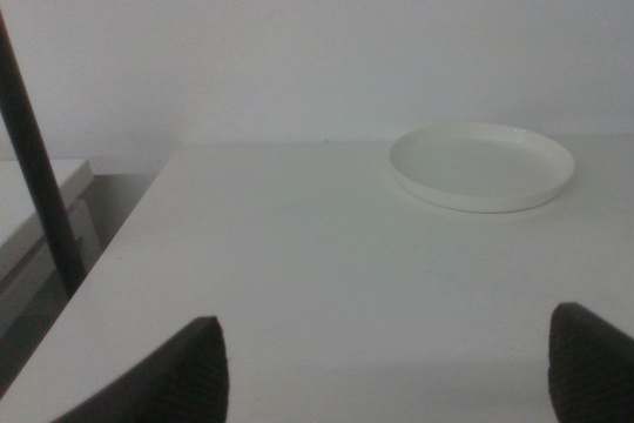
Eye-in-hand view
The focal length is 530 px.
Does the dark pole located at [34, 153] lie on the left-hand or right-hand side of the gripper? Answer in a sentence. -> Horizontally, the dark pole located at [34, 153] is offset from the gripper to the left.
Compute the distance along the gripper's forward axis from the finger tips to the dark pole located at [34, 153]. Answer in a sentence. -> Along the gripper's pointing direction, the dark pole located at [34, 153] lies ahead of the fingertips by 29.0 centimeters.
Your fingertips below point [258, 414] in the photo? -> No.
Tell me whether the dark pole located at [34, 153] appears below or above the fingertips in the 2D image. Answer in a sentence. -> In the 2D image, the dark pole located at [34, 153] is above the fingertips.
